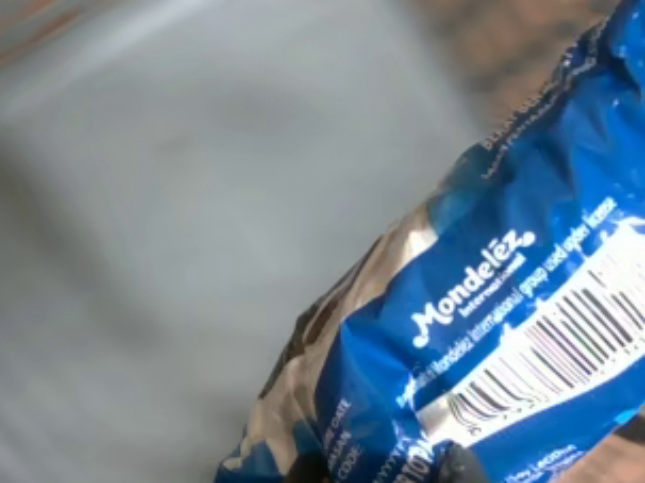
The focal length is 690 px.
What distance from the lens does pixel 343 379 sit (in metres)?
0.09

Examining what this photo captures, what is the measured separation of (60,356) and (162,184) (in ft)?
0.30

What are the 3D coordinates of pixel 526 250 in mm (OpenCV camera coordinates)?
(26, 1, 85)

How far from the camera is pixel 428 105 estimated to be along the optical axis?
37.4cm

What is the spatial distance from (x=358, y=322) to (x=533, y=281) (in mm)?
23

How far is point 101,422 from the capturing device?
1.077 ft

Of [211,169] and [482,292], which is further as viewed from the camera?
[211,169]

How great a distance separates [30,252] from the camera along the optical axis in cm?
32.8

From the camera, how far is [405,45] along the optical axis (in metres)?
0.37

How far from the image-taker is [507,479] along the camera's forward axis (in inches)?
3.45

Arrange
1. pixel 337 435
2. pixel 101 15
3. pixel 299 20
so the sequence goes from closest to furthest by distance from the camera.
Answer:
pixel 337 435, pixel 101 15, pixel 299 20

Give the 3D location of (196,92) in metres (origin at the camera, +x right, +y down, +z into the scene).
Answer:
(-0.061, -0.074, 0.348)

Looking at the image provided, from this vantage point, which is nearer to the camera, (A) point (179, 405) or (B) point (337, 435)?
(B) point (337, 435)

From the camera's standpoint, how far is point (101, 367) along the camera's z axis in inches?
13.00

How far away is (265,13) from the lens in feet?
1.17

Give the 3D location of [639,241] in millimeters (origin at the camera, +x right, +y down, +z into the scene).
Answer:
(42, 0, 87)

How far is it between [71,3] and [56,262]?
11.6cm

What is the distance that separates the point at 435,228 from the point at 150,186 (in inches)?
10.50

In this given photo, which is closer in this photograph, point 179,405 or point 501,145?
point 501,145

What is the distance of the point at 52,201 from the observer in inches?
13.04

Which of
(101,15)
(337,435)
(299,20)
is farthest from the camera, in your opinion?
(299,20)

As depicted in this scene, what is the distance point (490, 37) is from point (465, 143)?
0.06 metres
